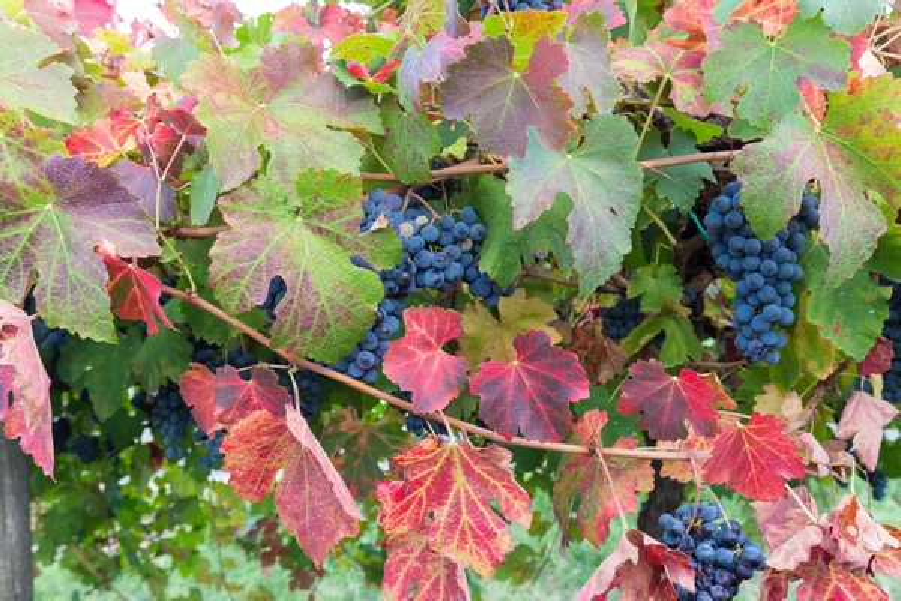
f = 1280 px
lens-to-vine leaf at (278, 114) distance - 96.5 centimeters
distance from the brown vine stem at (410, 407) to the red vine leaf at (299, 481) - 10.4 centimeters
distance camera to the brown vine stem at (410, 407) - 97.2 centimeters
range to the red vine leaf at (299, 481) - 92.5 centimeters
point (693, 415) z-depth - 101.0 centimeters
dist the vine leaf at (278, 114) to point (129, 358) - 43.0 centimeters
